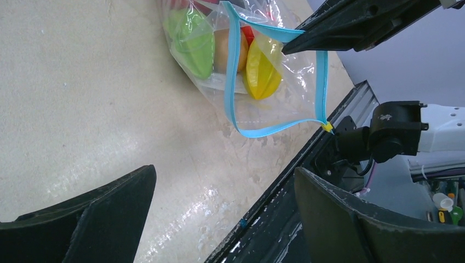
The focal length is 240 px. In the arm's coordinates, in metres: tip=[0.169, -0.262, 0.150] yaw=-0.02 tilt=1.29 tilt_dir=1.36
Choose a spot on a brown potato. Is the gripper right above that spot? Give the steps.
Brown potato: pixel (221, 34)
Where the gripper would land: (155, 195)
Gap right in the picture ≈ 0.032 m
Gap up in the picture ≈ 0.187 m
Picture right, in the arm's axes = (cos(yaw), sin(yaw)) = (cos(-0.02), sin(-0.02)) = (1.000, -0.020)
Picture up, in the arm's axes = (-sin(yaw), cos(yaw)) = (0.020, 1.000)
Move = gap right * picture right + gap up * picture up = 0.032 * (1.000, -0.020) + 0.187 * (0.020, 1.000) = (0.036, 0.186) m
Target = tip + move = (0.169, -0.262) + (0.036, 0.186) = (0.205, -0.076) m
Distance to move = sqrt(0.036^2 + 0.186^2) = 0.189 m
Lined up (within 0.02 m)? 0.189 >= 0.02, so no
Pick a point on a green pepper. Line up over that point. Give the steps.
Green pepper: pixel (194, 46)
Where the gripper would land: (155, 195)
Gap right in the picture ≈ 0.004 m
Gap up in the picture ≈ 0.162 m
Picture right, in the arm's axes = (cos(yaw), sin(yaw)) = (cos(-0.02), sin(-0.02)) = (1.000, -0.020)
Picture up, in the arm's axes = (-sin(yaw), cos(yaw)) = (0.020, 1.000)
Move = gap right * picture right + gap up * picture up = 0.004 * (1.000, -0.020) + 0.162 * (0.020, 1.000) = (0.007, 0.162) m
Target = tip + move = (0.169, -0.262) + (0.007, 0.162) = (0.176, -0.100) m
Distance to move = sqrt(0.007^2 + 0.162^2) = 0.162 m
Lined up already (within 0.02 m)? 0.162 >= 0.02, so no
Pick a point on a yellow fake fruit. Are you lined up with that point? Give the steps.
Yellow fake fruit: pixel (262, 76)
Where the gripper would land: (155, 195)
Gap right in the picture ≈ 0.101 m
Gap up in the picture ≈ 0.157 m
Picture right, in the arm's axes = (cos(yaw), sin(yaw)) = (cos(-0.02), sin(-0.02)) = (1.000, -0.020)
Picture up, in the arm's axes = (-sin(yaw), cos(yaw)) = (0.020, 1.000)
Move = gap right * picture right + gap up * picture up = 0.101 * (1.000, -0.020) + 0.157 * (0.020, 1.000) = (0.104, 0.155) m
Target = tip + move = (0.169, -0.262) + (0.104, 0.155) = (0.273, -0.107) m
Distance to move = sqrt(0.104^2 + 0.155^2) = 0.187 m
Lined up (within 0.02 m)? 0.187 >= 0.02, so no
